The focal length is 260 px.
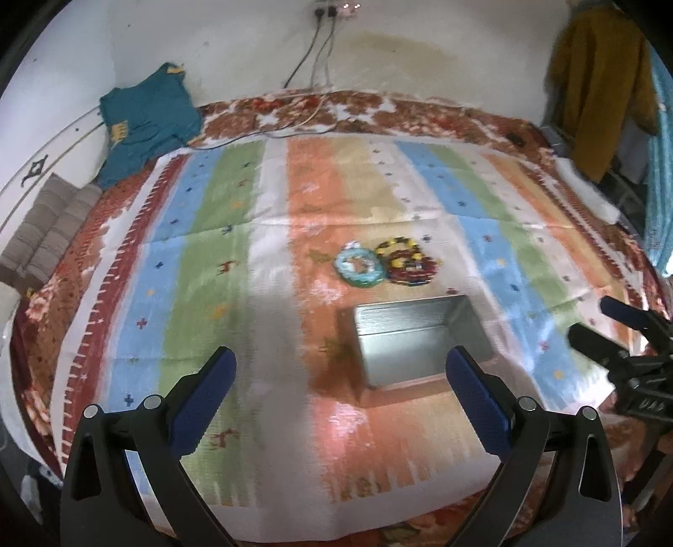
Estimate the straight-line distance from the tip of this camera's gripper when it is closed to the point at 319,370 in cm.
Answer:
15.8

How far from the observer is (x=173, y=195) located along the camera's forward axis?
476 mm

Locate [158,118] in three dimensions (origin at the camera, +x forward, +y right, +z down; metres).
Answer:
(0.599, -0.631, -0.549)

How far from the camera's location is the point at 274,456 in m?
0.20

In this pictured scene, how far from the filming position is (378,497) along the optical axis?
0.590 feet

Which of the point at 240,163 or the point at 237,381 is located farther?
the point at 240,163

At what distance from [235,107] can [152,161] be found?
39.7 centimetres

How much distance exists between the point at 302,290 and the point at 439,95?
109.9 centimetres

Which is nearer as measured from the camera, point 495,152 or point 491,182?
point 491,182

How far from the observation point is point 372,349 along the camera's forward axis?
29.3cm

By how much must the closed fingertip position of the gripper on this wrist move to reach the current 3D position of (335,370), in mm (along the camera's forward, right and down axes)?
(144, -6, 69)

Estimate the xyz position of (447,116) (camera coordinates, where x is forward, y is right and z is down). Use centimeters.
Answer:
(83.9, 43.3, -65.3)

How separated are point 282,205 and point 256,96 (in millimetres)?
740

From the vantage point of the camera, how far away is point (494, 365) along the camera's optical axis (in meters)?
0.28

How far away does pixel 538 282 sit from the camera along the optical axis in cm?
39.0

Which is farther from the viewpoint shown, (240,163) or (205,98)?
(205,98)

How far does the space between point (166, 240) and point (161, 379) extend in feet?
0.86

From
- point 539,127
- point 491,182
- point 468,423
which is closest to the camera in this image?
point 468,423

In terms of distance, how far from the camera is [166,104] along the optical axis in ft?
2.06

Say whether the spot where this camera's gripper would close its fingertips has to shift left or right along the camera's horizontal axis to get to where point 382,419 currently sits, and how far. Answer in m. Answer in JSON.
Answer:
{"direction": "right", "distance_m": 0.044}

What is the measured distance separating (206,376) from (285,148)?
0.65 metres

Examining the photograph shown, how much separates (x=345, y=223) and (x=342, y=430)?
32.5 centimetres

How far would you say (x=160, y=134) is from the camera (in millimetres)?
593

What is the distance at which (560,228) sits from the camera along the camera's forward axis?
1.719ft

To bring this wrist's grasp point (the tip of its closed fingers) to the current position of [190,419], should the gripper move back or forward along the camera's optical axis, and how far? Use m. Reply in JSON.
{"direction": "back", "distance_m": 0.065}

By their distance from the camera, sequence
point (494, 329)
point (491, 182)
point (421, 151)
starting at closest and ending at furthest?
point (494, 329)
point (491, 182)
point (421, 151)

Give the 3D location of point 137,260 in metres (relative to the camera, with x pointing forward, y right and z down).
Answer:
(0.354, -0.361, -0.030)
